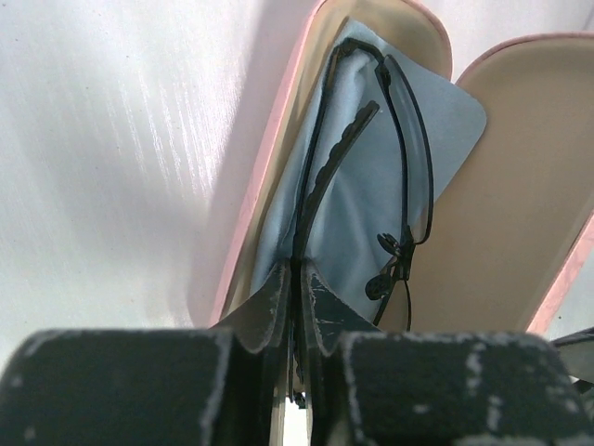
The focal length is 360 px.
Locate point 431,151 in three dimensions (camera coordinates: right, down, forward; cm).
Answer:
(6.2, -3.4, 16.7)

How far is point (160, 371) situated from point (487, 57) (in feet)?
0.589

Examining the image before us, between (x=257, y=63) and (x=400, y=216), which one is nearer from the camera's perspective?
(x=257, y=63)

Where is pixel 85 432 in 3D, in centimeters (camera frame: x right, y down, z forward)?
(-1.7, 1.7, 2.8)

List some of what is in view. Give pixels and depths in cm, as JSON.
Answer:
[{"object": "open pink case", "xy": [520, 186], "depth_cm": 14.1}]

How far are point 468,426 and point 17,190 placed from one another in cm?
13.5

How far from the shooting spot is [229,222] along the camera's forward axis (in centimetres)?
14.5

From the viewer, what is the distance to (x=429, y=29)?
0.494ft

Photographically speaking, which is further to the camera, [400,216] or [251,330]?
[400,216]

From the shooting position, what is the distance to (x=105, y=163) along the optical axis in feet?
0.395

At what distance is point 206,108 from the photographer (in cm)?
12.8

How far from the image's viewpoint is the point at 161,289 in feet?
0.465

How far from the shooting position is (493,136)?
0.520 feet

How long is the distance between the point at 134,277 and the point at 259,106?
0.263 feet

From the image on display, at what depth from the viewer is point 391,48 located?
0.149 metres

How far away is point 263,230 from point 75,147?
0.073 metres

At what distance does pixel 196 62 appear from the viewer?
0.122 m
